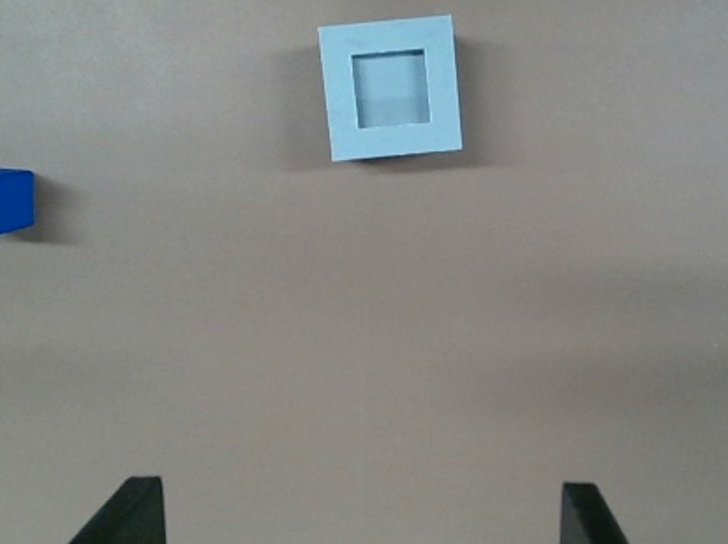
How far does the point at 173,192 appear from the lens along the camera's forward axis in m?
0.56

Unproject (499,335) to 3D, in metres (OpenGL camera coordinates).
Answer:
(0.115, -0.053, -0.571)

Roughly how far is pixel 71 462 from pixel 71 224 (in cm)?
21.0

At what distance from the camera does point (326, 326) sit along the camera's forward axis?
57.8cm

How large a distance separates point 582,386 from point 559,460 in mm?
70

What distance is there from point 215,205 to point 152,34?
0.465ft

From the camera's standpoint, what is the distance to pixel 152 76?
0.55 meters

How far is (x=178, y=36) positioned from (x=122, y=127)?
86mm

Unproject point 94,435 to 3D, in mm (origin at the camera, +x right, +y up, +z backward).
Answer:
(-232, -141, -610)

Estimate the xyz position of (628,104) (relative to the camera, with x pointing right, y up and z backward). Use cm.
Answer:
(21.3, 13.5, -52.6)

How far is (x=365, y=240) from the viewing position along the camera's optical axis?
56.2 cm

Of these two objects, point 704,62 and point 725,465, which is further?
point 725,465

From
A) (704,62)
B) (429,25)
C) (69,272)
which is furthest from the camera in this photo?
(69,272)

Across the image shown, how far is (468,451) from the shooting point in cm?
59.3

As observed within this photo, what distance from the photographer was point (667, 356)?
1.856ft

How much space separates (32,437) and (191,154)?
28.6 centimetres

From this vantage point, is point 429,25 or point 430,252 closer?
point 429,25

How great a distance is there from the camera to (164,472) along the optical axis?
0.61m

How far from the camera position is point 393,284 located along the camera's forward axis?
1.862 ft

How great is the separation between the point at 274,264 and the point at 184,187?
9.6cm

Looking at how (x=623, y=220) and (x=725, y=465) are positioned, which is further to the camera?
(x=725, y=465)

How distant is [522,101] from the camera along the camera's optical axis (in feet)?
1.74

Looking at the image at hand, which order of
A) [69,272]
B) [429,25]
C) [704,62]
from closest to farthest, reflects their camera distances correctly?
[429,25] → [704,62] → [69,272]
